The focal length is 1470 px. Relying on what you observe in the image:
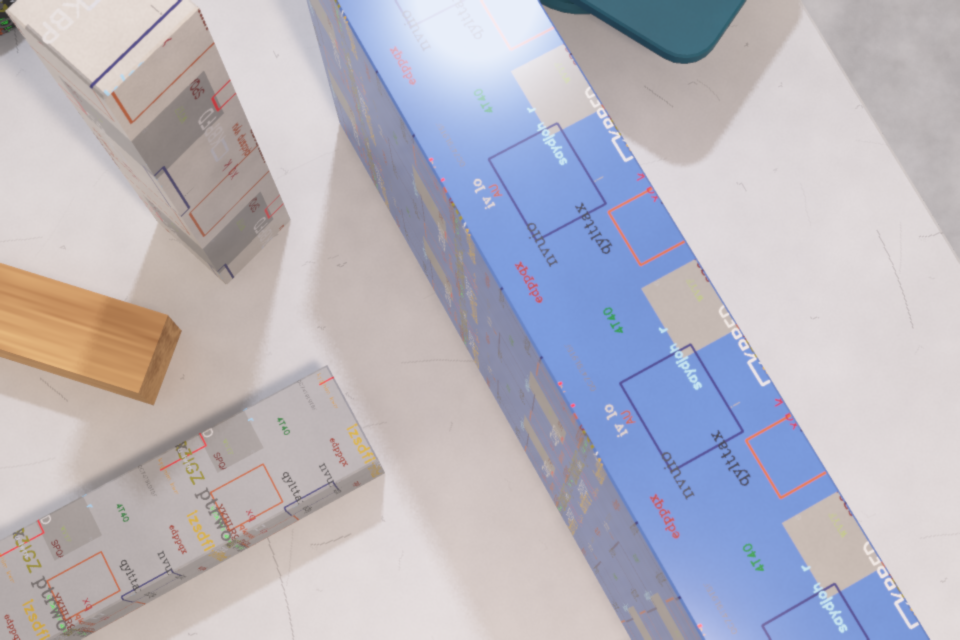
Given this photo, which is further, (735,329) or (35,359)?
(35,359)

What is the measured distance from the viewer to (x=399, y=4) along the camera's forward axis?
46.6 cm

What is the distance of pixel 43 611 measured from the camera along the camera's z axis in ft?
1.865

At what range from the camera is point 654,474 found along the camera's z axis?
43.0 cm

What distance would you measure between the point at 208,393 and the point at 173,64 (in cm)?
20.6

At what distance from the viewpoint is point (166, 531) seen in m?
0.576

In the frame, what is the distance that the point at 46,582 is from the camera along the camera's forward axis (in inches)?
22.49

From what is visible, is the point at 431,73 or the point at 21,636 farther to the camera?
the point at 21,636

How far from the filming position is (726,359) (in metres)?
0.438

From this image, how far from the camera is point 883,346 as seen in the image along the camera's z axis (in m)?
0.630

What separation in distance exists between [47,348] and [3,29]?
156 mm

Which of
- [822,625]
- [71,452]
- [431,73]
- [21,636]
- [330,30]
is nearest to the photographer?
[822,625]

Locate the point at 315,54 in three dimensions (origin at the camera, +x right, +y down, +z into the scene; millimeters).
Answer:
(-74, -120, 664)

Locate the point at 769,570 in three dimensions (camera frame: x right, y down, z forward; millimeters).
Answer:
(83, 72, 423)

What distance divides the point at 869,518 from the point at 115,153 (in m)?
0.337

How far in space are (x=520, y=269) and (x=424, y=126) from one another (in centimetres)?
5.5

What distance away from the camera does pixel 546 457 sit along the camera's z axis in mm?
555
